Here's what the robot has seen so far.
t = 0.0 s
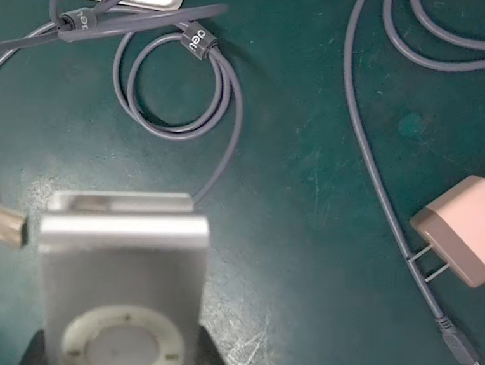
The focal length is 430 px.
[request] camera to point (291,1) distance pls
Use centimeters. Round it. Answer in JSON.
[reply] {"value_cm": 31}
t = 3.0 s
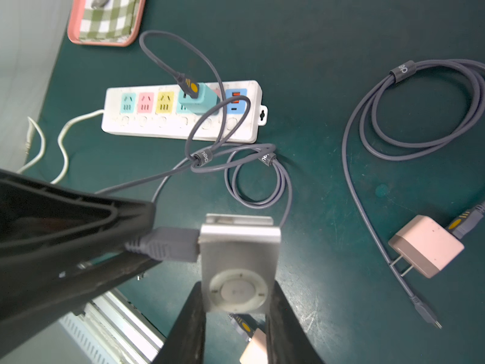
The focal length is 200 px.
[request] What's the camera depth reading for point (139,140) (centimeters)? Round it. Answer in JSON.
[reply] {"value_cm": 39}
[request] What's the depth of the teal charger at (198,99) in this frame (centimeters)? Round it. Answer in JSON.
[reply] {"value_cm": 27}
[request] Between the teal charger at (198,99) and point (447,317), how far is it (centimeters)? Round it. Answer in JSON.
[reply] {"value_cm": 36}
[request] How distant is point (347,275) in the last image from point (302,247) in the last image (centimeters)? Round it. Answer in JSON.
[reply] {"value_cm": 6}
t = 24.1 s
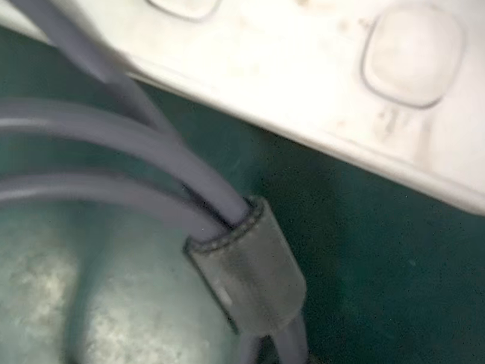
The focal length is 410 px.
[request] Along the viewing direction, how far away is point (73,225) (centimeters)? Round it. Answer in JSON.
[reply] {"value_cm": 11}
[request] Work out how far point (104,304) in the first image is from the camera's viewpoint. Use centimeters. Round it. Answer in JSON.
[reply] {"value_cm": 7}
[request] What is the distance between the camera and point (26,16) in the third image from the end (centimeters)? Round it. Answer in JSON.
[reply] {"value_cm": 32}
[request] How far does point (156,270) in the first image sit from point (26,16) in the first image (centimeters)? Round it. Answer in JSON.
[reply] {"value_cm": 33}
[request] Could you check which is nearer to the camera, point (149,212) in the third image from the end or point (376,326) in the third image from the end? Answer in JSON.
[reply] {"value": "point (149,212) in the third image from the end"}
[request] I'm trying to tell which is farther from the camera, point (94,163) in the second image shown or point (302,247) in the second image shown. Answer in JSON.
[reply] {"value": "point (94,163) in the second image shown"}
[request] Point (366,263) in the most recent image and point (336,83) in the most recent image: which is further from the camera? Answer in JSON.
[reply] {"value": "point (366,263) in the most recent image"}
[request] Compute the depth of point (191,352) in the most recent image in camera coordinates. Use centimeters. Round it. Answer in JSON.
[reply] {"value_cm": 10}
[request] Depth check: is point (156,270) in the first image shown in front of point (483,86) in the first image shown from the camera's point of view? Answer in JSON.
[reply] {"value": true}
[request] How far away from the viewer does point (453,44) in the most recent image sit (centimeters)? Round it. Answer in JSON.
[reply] {"value_cm": 7}
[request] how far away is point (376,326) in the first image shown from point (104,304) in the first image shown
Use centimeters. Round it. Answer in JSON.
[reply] {"value_cm": 28}
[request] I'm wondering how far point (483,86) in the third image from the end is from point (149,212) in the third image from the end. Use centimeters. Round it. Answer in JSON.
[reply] {"value_cm": 29}
